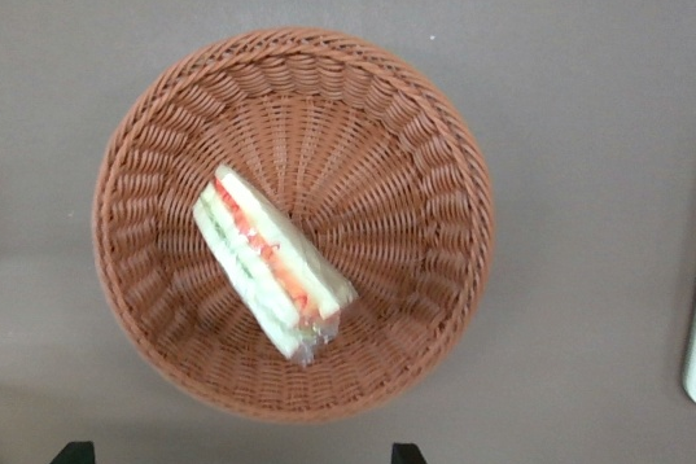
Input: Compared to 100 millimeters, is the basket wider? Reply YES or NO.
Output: YES
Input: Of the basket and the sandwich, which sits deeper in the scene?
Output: The basket
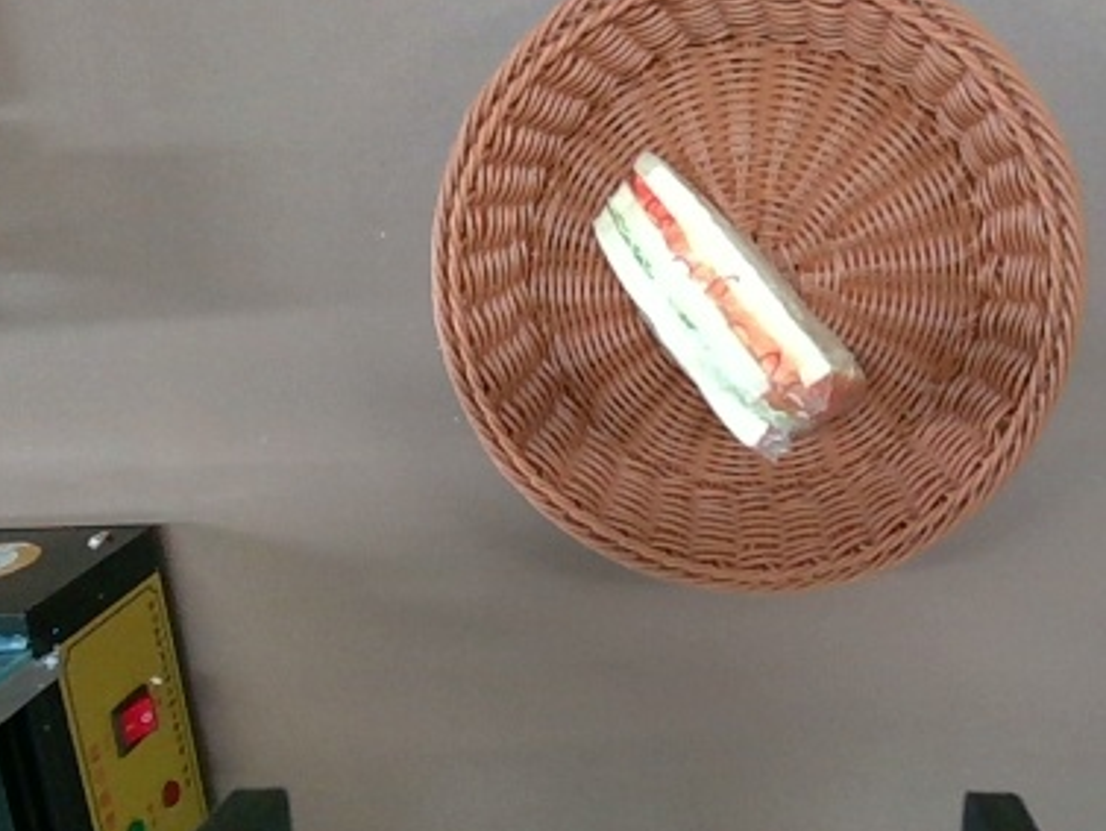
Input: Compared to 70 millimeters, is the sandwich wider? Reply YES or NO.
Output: NO
